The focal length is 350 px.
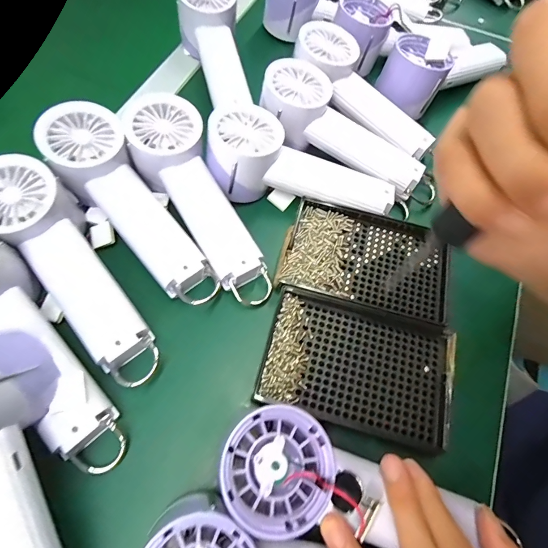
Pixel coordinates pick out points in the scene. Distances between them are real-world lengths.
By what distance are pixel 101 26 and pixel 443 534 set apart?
1219 mm

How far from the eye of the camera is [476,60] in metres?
0.395

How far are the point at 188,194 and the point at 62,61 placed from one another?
92.9cm

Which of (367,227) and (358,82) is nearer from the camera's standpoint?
(367,227)

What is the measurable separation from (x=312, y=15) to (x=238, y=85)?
15.1 centimetres

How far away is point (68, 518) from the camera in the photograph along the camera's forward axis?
206 millimetres

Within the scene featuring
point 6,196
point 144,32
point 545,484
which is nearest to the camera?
point 6,196

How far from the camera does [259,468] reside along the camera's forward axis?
19.6cm

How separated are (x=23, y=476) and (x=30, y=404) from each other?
0.037 meters

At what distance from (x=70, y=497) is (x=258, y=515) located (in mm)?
120

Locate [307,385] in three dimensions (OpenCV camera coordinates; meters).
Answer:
(0.024, 0.081, 0.254)

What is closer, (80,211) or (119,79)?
(80,211)

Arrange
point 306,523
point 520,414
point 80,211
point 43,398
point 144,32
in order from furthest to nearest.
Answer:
point 144,32
point 520,414
point 80,211
point 43,398
point 306,523

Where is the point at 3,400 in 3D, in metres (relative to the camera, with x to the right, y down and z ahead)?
(-0.144, 0.067, 0.185)

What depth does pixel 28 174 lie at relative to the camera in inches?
10.41

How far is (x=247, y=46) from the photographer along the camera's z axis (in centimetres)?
46.0

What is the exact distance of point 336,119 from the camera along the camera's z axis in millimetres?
338

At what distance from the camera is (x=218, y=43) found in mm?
381

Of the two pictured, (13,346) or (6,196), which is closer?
(13,346)

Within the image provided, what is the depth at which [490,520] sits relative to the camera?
0.204 metres

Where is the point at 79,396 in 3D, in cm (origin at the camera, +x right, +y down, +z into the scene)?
(-12.7, 8.0, 22.8)

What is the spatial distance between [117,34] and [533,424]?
4.034 feet

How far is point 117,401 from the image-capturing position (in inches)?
9.79
